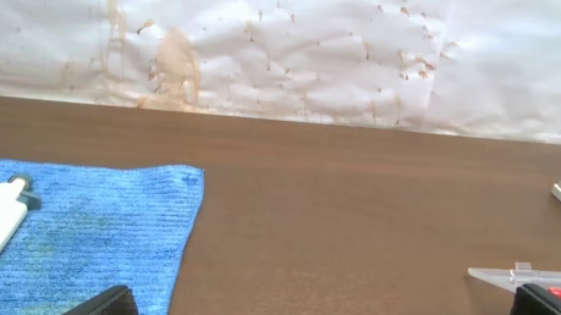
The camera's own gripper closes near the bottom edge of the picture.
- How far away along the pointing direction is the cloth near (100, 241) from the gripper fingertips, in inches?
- Estimated 7.6in.
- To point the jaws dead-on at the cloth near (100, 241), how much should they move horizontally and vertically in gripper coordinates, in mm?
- Shift 199mm left and 138mm down.
